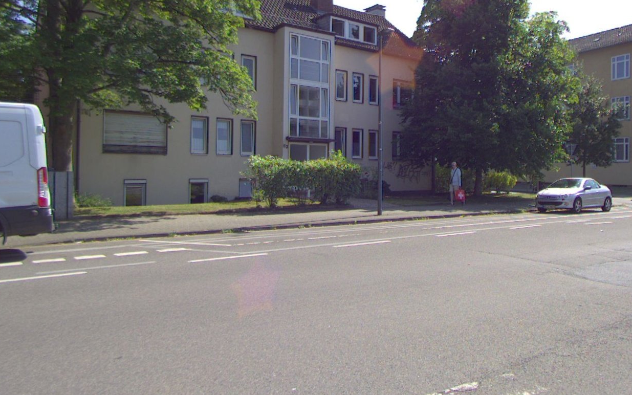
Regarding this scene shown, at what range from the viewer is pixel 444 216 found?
1569 centimetres

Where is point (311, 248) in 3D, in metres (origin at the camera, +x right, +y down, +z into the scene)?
(-0.08, 0.88, 9.24)

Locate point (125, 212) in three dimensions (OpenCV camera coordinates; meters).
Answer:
(-5.19, 0.36, 14.18)

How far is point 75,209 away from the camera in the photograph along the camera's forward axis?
1462 centimetres

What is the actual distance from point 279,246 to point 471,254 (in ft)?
11.5

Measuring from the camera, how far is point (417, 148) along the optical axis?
27212mm

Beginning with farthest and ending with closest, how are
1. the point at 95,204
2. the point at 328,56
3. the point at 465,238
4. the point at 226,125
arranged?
the point at 328,56, the point at 226,125, the point at 95,204, the point at 465,238

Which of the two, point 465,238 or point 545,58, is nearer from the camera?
point 465,238

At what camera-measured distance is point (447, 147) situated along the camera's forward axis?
2290cm

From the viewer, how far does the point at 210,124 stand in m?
21.7

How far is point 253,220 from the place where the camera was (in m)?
13.6

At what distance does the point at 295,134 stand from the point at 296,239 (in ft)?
41.6

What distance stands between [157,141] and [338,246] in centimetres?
1335

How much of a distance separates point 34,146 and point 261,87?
15.2 meters

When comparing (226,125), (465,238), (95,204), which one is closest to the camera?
(465,238)

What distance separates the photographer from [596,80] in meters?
38.6

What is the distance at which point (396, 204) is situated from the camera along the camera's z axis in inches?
756

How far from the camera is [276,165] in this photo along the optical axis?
53.7ft

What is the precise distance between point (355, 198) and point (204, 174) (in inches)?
256

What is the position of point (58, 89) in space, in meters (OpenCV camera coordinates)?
(-6.75, -2.73, 13.52)

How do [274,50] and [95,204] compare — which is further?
[274,50]

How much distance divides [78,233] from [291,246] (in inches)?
183

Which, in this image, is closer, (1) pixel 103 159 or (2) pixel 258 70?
(1) pixel 103 159
